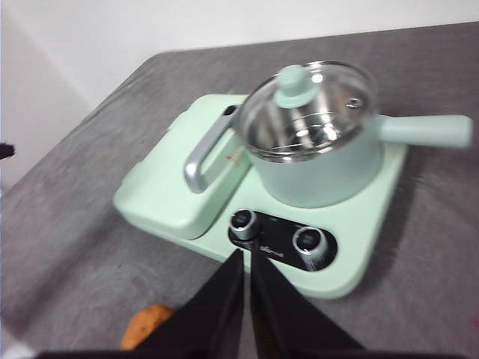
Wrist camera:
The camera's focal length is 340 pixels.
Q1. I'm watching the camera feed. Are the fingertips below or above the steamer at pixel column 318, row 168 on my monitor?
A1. Below.

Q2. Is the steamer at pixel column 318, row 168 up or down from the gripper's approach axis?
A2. Down.

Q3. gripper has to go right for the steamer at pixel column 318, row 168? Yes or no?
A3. Yes.

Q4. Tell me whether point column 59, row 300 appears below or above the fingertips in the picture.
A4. Below.

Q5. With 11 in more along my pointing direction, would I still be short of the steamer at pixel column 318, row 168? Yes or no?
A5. No.

